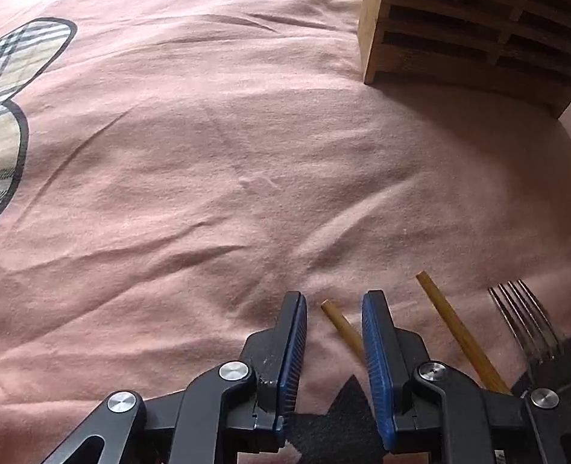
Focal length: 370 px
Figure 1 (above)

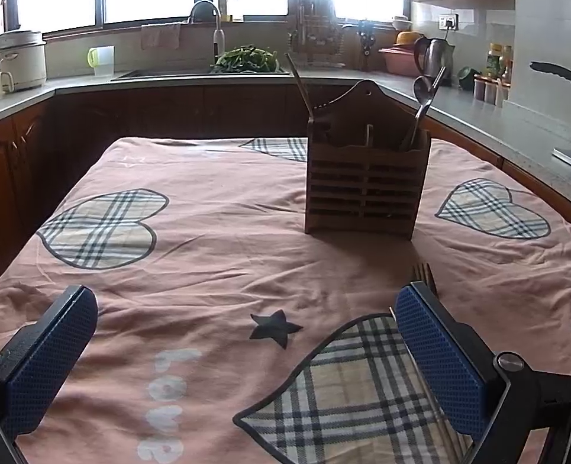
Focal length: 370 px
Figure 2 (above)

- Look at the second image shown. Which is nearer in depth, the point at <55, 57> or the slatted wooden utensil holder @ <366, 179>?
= slatted wooden utensil holder @ <366, 179>
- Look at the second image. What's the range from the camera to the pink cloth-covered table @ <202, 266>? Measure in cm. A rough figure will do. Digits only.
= 39
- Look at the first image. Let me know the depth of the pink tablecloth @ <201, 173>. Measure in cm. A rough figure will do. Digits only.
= 15
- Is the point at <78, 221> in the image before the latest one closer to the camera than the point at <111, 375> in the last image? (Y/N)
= Y
